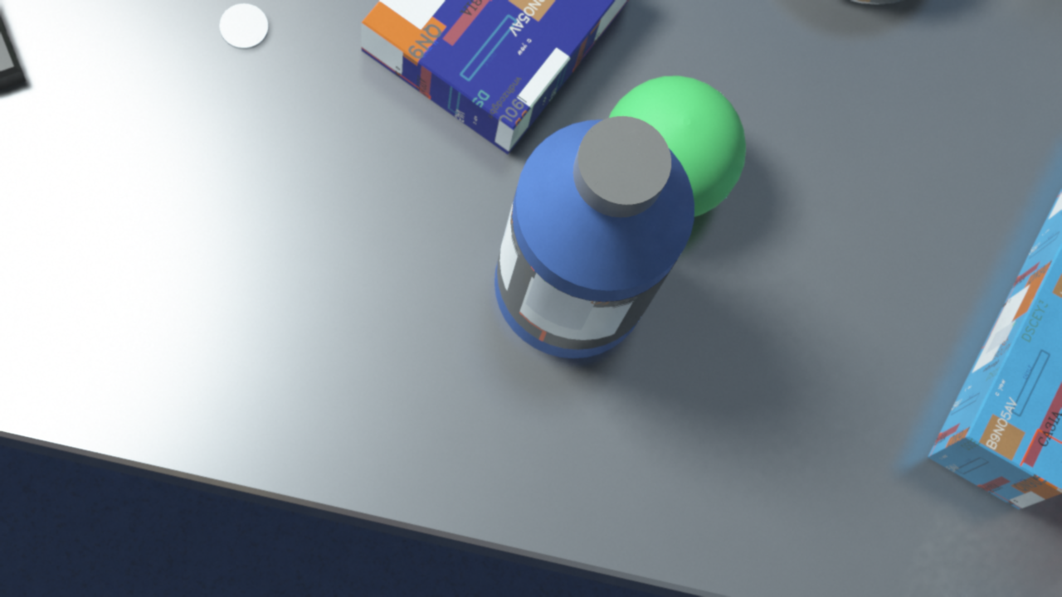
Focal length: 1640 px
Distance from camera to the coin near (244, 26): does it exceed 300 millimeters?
Yep
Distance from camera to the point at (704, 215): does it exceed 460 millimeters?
Yep
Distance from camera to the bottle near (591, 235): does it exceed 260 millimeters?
Yep
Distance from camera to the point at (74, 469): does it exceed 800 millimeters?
Yep
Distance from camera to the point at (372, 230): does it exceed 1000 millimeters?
Nope
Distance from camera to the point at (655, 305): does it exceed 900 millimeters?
Nope
